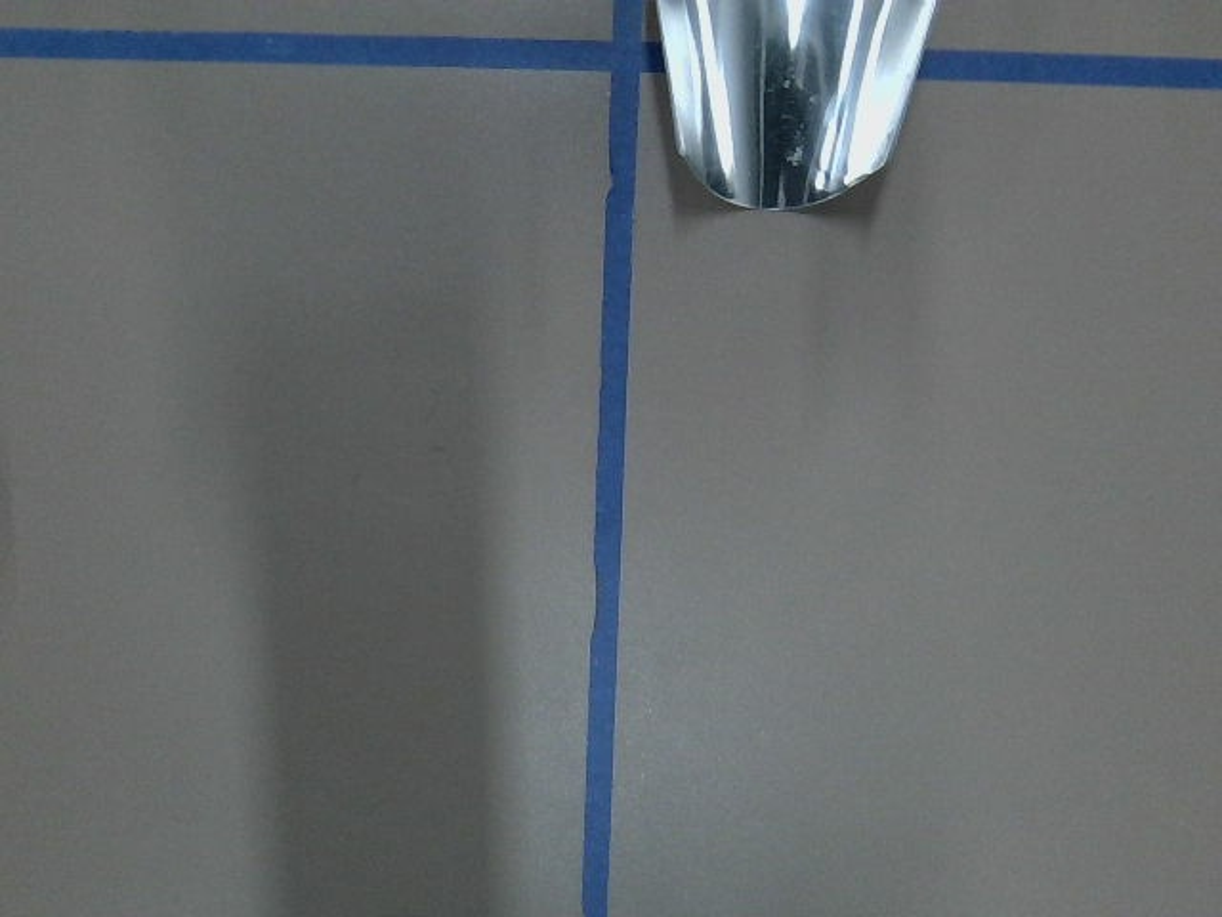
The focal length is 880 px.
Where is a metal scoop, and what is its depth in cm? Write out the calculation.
Pixel: (791, 90)
Opposite edges: (673, 105), (905, 105)
Apparent span = 905 - 673 = 232 px
Physical span ≈ 7.3 cm
Distance from the camera = focal length × physical span / apparent span = 880 × 7.3 / 232 = 27.7 cm
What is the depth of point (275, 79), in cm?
30.5
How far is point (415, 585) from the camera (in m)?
0.324
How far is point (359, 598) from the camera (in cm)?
32.5
